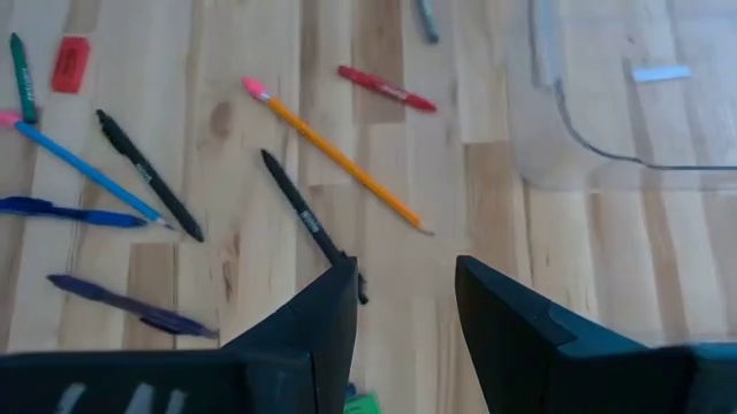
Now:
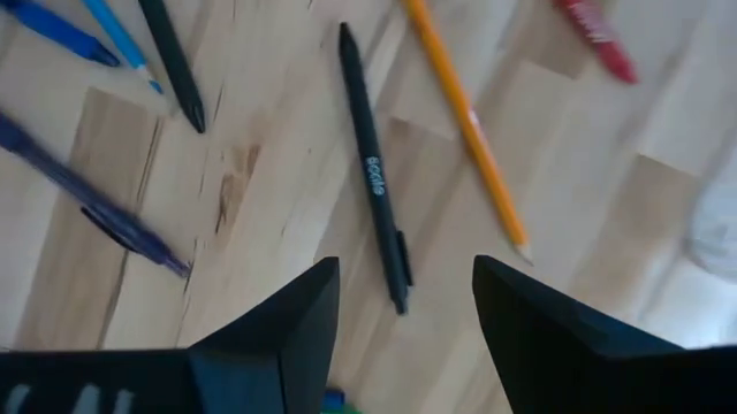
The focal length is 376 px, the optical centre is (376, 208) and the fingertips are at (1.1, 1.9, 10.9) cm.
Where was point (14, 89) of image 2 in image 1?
[89, 263]
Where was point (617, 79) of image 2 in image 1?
[427, 112]
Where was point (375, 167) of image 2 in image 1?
[308, 217]
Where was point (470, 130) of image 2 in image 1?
[358, 173]
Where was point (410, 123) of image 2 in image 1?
[321, 185]
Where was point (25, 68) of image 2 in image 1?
[94, 248]
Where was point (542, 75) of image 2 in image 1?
[385, 127]
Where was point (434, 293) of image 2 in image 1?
[384, 283]
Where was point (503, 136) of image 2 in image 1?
[379, 167]
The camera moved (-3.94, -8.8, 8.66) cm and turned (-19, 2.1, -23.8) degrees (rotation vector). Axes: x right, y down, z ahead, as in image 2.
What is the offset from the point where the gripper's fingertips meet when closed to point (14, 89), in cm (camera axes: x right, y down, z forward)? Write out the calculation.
In image 1: (89, 263)
Lens distortion: small
Corrected for the turn = (89, 263) rotated by (19, -2.1, 23.8) degrees = (77, 4)
Parallax in y = 4 - 89 = -85 px
Pixels from centre = 4 - 208 = -204 px
Depth = (focal length · move down - pixels from centre · move ahead) / parallax = (376 · (-8.8) - (-204) · 8.66) / (-85) = (-3308.8 - (-1766.64)) / (-85) = -1542.16 / (-85) = 18.1 cm
Right of the camera ≈ -17.6 cm
Down from the camera ≈ -5.8 cm
Offset = (right, down, depth) - fingertips = (-17.6, -5.8, 18.1) - (1.1, 1.9, 10.9) = (-18.7, -7.7, 7.2) cm
If I closed now, would that point be between the fingertips? no
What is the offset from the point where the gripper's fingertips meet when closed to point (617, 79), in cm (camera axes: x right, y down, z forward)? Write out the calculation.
In image 1: (427, 112)
Lens distortion: small
Corrected for the turn = (427, 112) rotated by (19, -2.1, 23.8) degrees = (487, -2)
Parallax in x = 487 - 617 = -130 px
Pixels from centre = 487 - 376 = 111 px
Depth = (focal length · move right - pixels from centre · move ahead) / parallax = (376 · (-3.94) - 111 · 8.66) / (-130) = (-1481.44 - 961.26) / (-130) = -2442.7 / (-130) = 18.8 cm
Right of the camera ≈ 12.2 cm
Down from the camera ≈ -6.5 cm
Offset = (right, down, depth) - fingertips = (12.2, -6.5, 18.8) - (1.1, 1.9, 10.9) = (11.1, -8.4, 7.9) cm
If I closed now, would that point be between the fingertips? no
